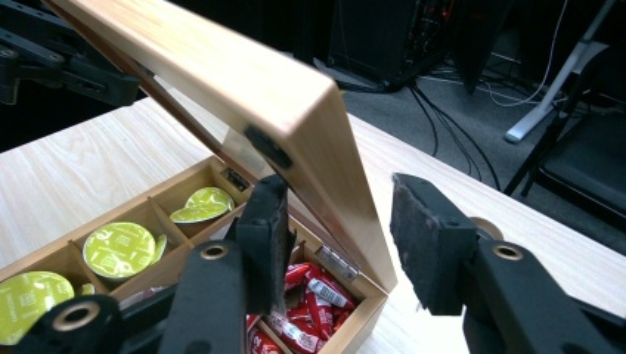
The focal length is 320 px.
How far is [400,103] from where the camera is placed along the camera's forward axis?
1.735m

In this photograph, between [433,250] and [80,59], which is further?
[80,59]

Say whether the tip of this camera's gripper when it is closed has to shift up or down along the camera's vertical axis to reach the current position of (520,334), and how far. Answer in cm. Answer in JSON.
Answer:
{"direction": "down", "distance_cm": 1.8}

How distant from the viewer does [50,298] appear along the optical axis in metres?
0.246

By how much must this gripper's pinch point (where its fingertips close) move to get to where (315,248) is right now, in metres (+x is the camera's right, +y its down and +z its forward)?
(-0.006, 0.054, 0.158)

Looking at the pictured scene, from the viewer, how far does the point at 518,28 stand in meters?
1.810

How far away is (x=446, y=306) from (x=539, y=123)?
1966 millimetres

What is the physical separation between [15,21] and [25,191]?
280 mm

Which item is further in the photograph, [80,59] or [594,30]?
[594,30]

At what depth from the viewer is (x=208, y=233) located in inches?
10.98

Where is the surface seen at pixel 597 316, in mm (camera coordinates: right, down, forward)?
(52, 26, 58)

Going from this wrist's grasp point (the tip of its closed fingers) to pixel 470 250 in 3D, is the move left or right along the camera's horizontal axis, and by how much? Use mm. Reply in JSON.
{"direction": "right", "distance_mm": 26}

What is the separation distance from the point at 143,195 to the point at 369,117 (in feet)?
4.740

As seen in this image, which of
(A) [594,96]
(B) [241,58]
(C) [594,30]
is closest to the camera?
(B) [241,58]

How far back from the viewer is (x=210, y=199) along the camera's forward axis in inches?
13.23

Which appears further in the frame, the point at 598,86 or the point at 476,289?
the point at 598,86

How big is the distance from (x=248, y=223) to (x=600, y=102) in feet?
7.506

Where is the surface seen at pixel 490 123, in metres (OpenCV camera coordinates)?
(0.920, -0.276, 1.645)

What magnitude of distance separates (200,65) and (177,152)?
43.2cm

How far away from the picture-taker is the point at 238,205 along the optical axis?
330 mm

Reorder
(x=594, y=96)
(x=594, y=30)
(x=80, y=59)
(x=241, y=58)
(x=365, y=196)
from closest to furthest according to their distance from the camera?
(x=241, y=58) < (x=365, y=196) < (x=80, y=59) < (x=594, y=30) < (x=594, y=96)

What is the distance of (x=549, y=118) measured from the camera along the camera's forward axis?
5.573 feet

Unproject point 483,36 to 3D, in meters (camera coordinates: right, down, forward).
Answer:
(0.813, -0.668, 1.512)

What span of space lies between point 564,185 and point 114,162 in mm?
958

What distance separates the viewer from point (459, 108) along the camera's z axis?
1.732m

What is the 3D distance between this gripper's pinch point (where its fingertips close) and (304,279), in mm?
164

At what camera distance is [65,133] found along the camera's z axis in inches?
19.05
